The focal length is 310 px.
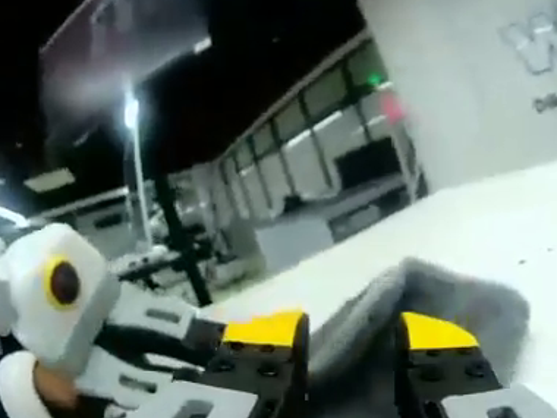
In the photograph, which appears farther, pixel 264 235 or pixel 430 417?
pixel 264 235

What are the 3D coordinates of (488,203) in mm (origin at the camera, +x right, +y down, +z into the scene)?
(408, -2, 510)

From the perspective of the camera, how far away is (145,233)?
490 mm

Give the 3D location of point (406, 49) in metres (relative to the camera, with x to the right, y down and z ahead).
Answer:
(1.044, -1.347, 2.206)

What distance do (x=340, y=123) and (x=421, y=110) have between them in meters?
1.774

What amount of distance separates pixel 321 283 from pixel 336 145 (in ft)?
12.742

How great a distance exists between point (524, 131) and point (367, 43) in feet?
7.338

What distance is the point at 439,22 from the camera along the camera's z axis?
189.8 centimetres

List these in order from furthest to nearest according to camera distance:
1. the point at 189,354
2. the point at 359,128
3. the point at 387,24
1. the point at 359,128
2. the point at 387,24
3. the point at 189,354

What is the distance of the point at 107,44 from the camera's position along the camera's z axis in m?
0.525

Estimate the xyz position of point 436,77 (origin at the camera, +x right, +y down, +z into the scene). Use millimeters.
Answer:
(1231, -1048, 2082)

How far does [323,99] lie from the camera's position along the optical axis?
4.100 metres

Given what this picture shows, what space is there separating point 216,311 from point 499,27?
262.1 cm

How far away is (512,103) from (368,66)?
1.966 meters

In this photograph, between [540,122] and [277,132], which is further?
[277,132]

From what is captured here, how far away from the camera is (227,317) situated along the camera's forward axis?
46.9cm

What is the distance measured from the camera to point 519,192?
471 millimetres

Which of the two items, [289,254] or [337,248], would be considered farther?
[289,254]

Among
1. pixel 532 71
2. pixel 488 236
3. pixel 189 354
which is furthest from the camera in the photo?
pixel 532 71

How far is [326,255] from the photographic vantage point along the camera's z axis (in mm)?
650

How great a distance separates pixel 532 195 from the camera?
0.413 metres

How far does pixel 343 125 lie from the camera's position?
395.0 cm

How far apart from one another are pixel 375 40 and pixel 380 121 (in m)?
1.210
